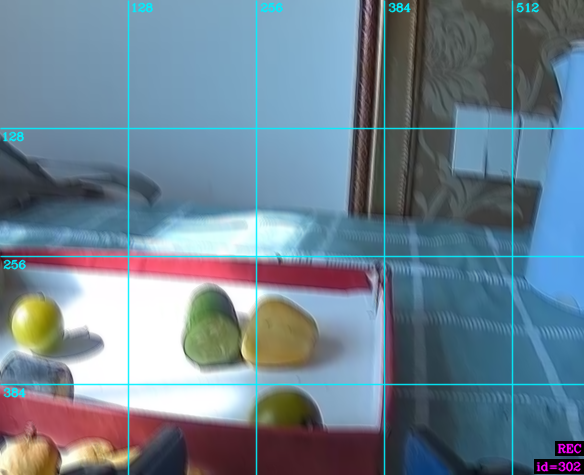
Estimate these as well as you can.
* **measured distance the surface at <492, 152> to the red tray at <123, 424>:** 62 cm
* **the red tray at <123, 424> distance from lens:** 22 cm
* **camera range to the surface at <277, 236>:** 58 cm
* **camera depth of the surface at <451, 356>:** 34 cm
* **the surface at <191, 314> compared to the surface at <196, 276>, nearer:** the surface at <191, 314>
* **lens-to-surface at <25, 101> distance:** 86 cm
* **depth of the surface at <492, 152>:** 70 cm
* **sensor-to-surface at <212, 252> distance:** 52 cm
